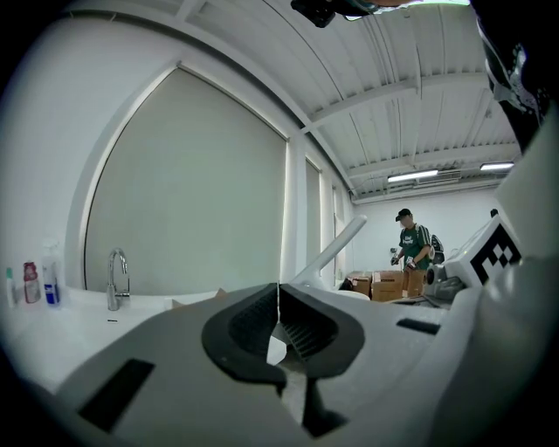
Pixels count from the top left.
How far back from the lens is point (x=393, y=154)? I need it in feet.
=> Approx. 7 feet
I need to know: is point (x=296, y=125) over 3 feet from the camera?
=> Yes
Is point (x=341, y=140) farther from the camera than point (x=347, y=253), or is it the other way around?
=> Point (x=347, y=253)
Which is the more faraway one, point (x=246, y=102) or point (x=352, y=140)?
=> Point (x=352, y=140)
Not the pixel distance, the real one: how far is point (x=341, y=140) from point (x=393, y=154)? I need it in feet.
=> Approx. 4 feet
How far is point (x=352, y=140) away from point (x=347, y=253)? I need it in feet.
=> Approx. 8 feet
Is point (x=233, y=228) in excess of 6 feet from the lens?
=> No
